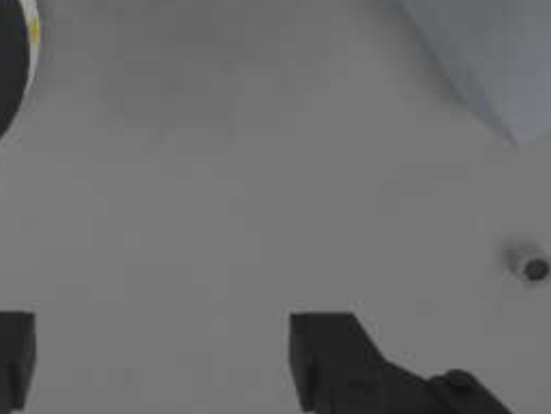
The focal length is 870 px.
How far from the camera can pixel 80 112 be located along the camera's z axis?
0.28m

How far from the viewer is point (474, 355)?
1.090ft

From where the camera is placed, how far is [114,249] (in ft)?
0.97

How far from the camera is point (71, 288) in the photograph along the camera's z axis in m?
0.30

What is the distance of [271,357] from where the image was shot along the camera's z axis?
321mm

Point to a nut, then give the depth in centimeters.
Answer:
(537, 275), 31.9 centimeters
